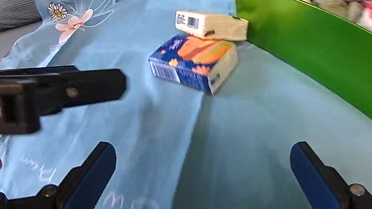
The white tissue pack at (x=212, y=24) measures 25 mm across.
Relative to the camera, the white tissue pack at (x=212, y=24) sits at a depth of 199 mm.
